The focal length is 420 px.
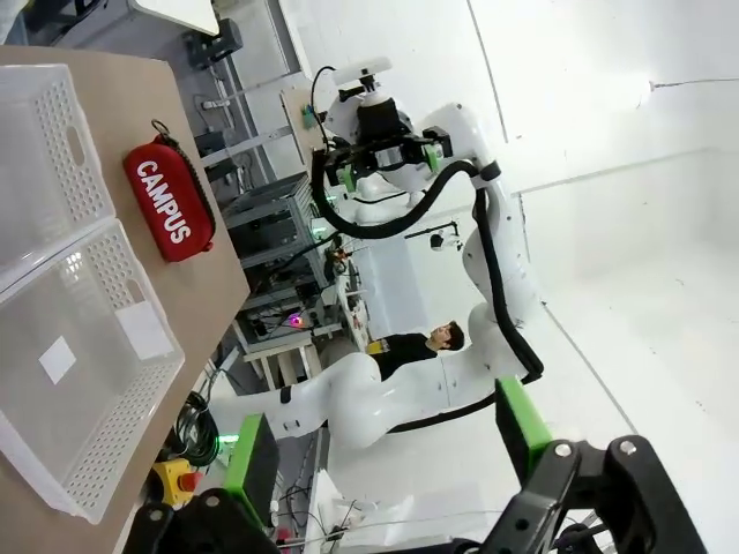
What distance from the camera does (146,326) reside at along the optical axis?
49.3cm

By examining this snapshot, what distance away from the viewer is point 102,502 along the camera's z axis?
11.67 inches

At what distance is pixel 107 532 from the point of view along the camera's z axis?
0.368 meters

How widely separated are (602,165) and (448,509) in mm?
3701

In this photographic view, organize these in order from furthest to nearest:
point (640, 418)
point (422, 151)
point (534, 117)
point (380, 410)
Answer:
point (534, 117) > point (640, 418) > point (380, 410) > point (422, 151)

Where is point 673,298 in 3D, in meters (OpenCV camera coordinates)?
(2.932, 0.116, 3.161)

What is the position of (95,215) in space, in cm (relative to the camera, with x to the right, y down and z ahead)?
(-31.8, -8.5, 42.7)

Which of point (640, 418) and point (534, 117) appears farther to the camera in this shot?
point (534, 117)

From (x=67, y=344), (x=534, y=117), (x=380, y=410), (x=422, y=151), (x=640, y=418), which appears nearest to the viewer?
(x=67, y=344)

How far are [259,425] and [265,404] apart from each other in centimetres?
76.4

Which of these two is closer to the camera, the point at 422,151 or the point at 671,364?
the point at 422,151

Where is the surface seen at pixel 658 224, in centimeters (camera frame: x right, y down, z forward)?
(318.5, -65.9, 366.0)

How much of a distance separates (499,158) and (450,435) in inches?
97.28

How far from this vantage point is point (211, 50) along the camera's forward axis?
2.851 m

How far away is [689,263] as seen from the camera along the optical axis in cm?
344.9

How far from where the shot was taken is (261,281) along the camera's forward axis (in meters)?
2.576

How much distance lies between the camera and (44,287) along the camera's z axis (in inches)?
15.69

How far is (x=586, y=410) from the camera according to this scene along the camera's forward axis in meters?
2.616

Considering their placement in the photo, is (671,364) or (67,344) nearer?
(67,344)

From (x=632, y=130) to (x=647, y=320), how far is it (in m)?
1.842

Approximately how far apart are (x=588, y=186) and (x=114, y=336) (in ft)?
13.666

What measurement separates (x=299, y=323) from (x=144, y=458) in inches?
85.14

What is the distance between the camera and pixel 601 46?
9.902 feet
